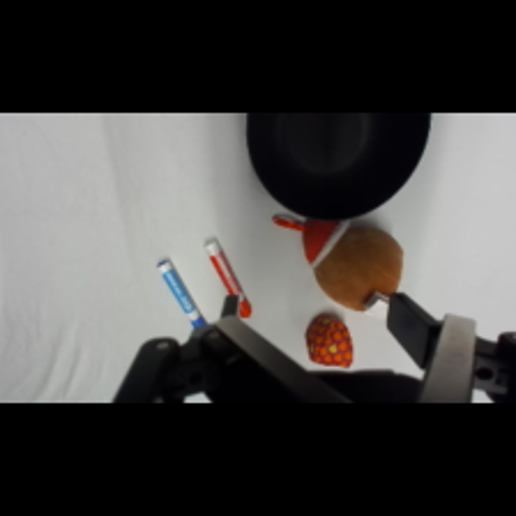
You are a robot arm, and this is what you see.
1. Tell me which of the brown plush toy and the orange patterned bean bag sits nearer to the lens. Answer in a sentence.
The brown plush toy is nearer.
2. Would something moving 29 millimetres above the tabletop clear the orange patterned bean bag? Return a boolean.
False
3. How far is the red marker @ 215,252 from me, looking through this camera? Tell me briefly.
367 millimetres.
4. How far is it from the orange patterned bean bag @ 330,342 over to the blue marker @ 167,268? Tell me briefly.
Around 242 millimetres, point to point.
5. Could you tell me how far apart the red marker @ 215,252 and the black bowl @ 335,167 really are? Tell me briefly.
Around 184 millimetres, point to point.
